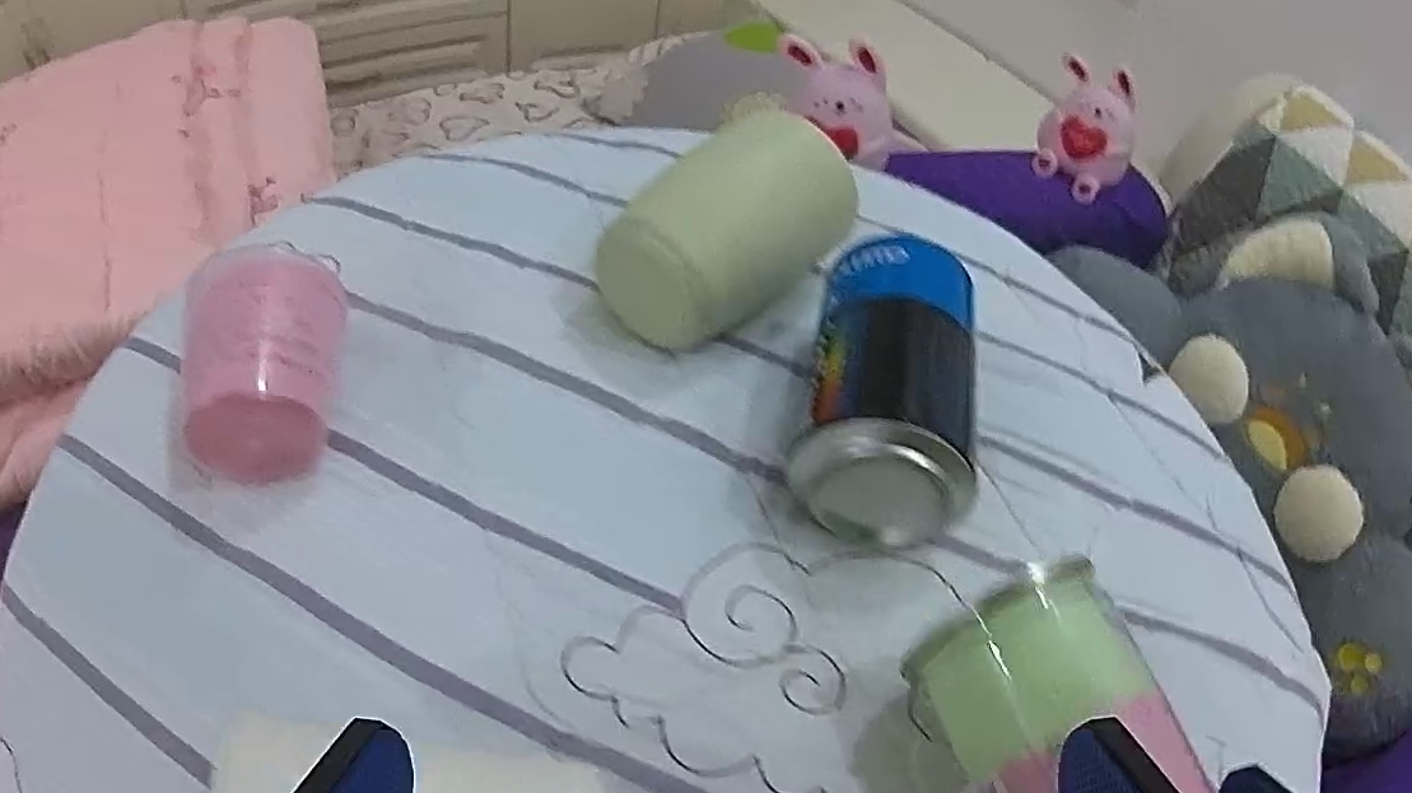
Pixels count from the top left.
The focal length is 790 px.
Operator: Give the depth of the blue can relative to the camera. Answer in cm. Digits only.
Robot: 24.2
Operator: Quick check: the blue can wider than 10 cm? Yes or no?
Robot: No.
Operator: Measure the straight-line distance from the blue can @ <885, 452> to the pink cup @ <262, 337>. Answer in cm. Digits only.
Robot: 21.4
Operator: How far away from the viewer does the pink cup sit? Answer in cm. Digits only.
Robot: 23.4
